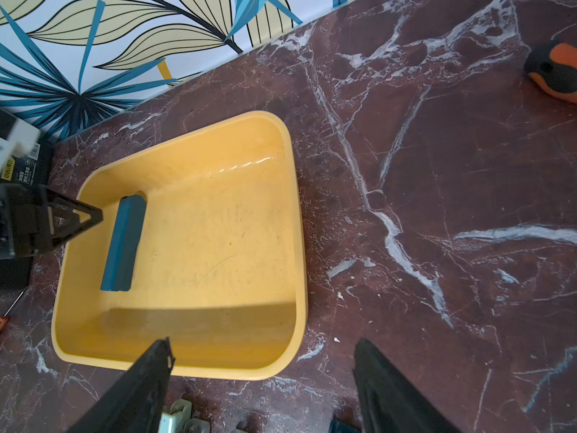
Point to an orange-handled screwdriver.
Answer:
[571, 78]

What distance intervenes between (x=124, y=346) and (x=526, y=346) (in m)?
0.413

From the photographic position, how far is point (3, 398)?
1.266ft

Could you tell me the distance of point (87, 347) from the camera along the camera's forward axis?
290 millimetres

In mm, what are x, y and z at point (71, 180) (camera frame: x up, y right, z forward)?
(73, -482, 481)

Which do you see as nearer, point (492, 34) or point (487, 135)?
point (487, 135)

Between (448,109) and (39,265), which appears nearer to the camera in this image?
(448,109)

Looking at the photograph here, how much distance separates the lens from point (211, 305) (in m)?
0.302

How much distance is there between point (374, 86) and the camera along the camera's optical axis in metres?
0.313

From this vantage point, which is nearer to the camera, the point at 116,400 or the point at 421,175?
the point at 116,400

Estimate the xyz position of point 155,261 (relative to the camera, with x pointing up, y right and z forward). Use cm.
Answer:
(-6.3, -20.1, 34.5)

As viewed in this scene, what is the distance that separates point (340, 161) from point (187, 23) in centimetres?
33.3

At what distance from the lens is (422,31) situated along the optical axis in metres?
0.311

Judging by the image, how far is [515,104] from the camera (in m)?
0.263

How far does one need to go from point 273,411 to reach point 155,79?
0.551 metres

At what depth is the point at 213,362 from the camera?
22.5 cm

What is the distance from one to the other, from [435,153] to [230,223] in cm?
24.6

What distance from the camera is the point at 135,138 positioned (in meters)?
0.443

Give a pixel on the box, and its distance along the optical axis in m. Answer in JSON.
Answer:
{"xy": [297, 224], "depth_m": 0.221}
